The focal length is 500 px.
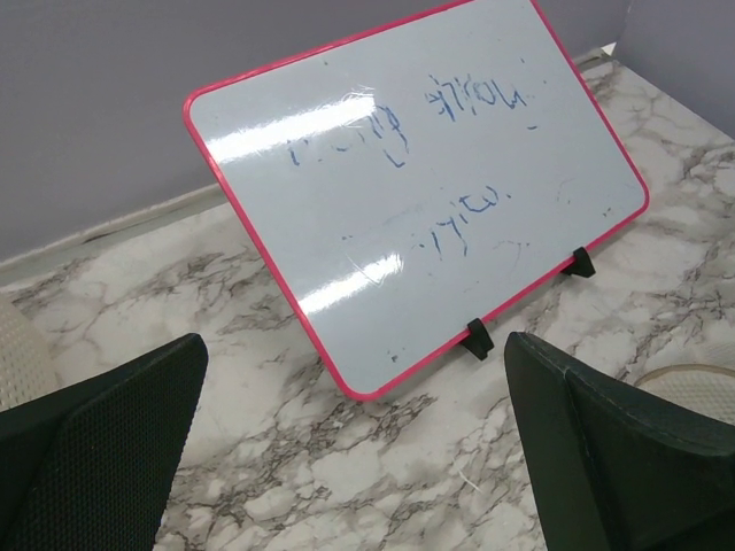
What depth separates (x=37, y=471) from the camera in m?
0.076

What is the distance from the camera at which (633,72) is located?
29.40 inches

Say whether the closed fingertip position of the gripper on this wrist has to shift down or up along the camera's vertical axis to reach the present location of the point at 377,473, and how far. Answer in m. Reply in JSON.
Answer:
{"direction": "down", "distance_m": 0.144}

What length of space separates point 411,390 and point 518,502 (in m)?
0.127

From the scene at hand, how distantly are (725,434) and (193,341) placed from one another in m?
0.124

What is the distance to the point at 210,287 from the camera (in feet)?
1.715

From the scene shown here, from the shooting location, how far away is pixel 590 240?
51.4 centimetres

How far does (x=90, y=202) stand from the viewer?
1.831ft

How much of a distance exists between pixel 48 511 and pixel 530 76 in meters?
0.571

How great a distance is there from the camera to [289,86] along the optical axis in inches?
17.59

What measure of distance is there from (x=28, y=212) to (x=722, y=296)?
0.736 metres

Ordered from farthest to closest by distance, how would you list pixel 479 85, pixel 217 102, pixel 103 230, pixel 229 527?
pixel 103 230 → pixel 479 85 → pixel 217 102 → pixel 229 527

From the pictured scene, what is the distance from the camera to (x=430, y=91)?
19.37 inches

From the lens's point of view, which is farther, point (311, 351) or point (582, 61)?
point (582, 61)

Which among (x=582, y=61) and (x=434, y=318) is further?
(x=582, y=61)

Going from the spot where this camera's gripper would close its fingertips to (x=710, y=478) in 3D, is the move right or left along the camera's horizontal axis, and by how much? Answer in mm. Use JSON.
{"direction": "right", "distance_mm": 46}

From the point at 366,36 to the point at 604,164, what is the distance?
29.1 centimetres

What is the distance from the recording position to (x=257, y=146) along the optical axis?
0.426 meters

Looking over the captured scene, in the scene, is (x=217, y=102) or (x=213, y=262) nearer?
(x=217, y=102)

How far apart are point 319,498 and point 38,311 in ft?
1.135

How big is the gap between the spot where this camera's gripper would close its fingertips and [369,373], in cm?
27.1

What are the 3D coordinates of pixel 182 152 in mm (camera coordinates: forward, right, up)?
(567, -209, 139)

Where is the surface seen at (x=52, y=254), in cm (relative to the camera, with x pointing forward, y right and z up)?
(55.2, -34.7, 2.3)

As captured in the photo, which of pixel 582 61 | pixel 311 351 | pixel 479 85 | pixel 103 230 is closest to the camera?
pixel 311 351

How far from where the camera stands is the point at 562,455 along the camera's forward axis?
10.6 cm

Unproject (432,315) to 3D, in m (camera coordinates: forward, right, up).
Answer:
(0.441, 0.058, -0.035)

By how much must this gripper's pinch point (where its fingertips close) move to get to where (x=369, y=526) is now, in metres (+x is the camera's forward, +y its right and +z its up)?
(0.239, 0.005, -0.177)
